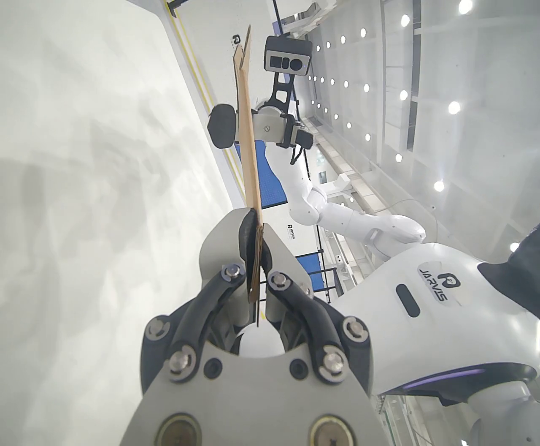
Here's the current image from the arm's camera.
### More than 10 inches between the camera and the point at [195, 166]? Return JSON.
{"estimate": true}

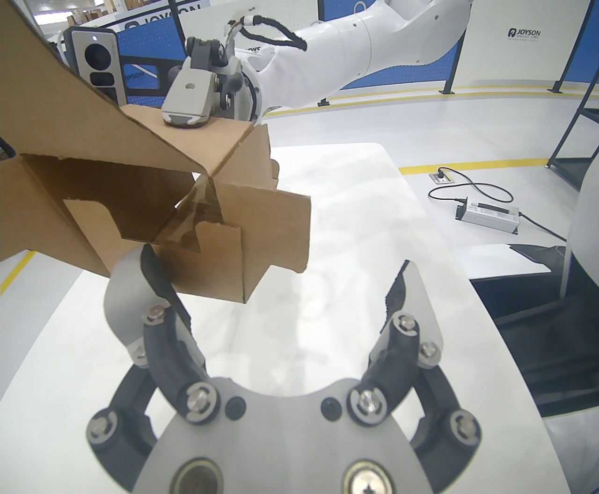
### More than 200 inches between the camera and the point at [408, 91]? Return JSON.
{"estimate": false}

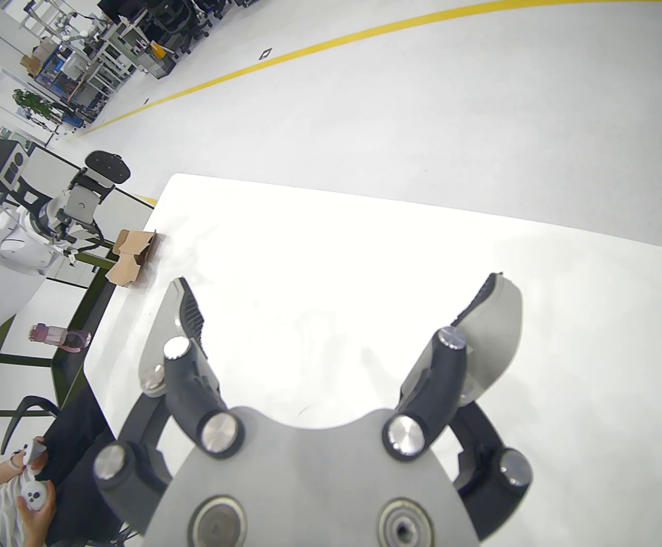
### More than 39 inches between the camera and the point at [308, 80]? Return JSON.
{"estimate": true}

